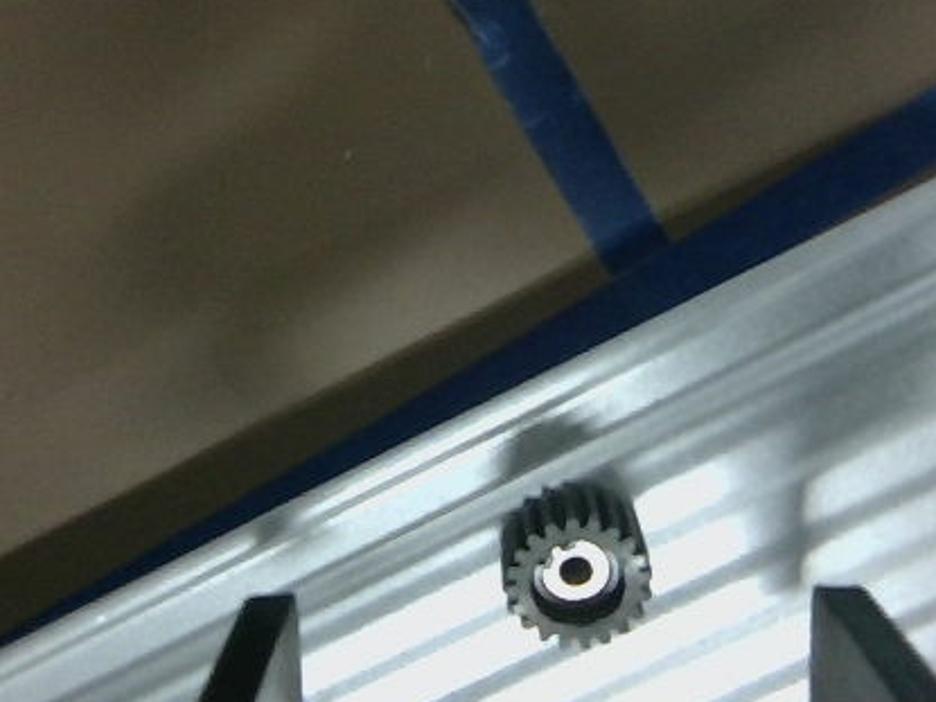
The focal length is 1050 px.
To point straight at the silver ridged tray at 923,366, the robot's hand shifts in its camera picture up.
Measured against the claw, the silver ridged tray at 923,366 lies right.
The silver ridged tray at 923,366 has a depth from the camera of 15.4 cm.
